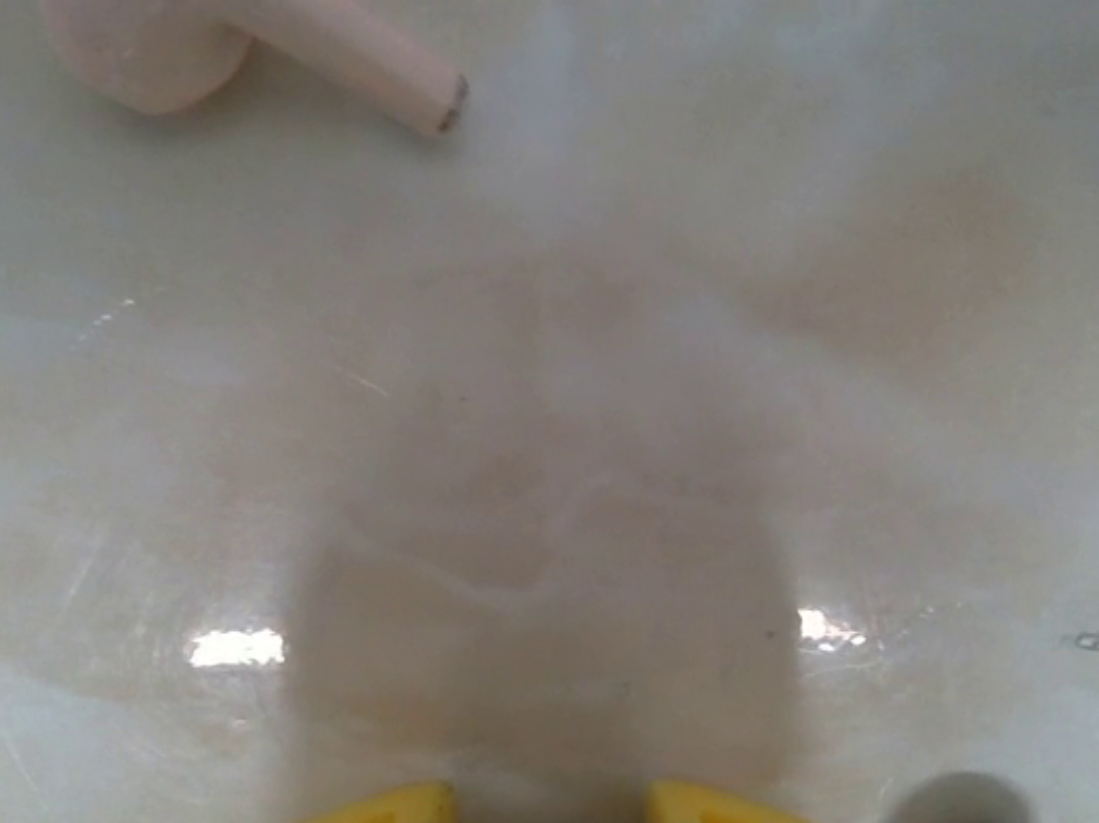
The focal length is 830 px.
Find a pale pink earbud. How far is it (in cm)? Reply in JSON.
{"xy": [154, 51], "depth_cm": 6.8}
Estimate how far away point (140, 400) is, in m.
0.079
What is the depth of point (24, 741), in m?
0.089
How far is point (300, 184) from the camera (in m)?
0.074
